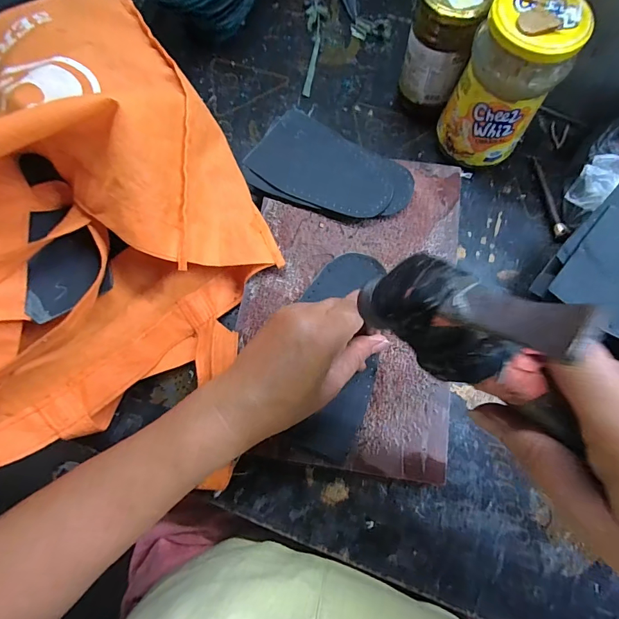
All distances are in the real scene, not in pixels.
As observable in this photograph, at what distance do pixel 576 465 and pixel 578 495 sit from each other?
11 mm

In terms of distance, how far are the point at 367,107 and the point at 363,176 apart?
0.113 m

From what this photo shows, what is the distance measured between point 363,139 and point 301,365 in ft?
0.909

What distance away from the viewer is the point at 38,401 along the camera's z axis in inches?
11.67

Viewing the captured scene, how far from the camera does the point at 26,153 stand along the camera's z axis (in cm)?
32.3

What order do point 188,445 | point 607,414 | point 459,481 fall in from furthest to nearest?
point 459,481 → point 188,445 → point 607,414

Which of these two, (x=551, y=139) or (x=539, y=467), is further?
(x=551, y=139)

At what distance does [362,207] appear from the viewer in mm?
359

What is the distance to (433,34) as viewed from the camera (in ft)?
1.157

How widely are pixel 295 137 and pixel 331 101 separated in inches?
3.35

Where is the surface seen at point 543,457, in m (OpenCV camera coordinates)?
(0.102, 0.065, 0.172)

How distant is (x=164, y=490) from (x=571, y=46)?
41.4cm

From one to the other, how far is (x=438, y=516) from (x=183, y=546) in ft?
0.762

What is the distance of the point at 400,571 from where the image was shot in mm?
296

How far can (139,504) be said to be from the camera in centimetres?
24.1

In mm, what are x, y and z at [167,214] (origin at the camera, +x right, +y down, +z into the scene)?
(-105, -71, 294)

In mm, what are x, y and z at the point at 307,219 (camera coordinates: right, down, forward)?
(-1, -84, 367)

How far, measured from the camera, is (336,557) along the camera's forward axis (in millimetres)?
298

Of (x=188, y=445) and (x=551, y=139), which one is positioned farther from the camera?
(x=551, y=139)

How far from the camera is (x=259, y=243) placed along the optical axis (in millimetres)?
345

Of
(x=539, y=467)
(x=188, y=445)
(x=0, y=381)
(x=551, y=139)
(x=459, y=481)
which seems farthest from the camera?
(x=551, y=139)

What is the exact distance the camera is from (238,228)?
1.126 ft
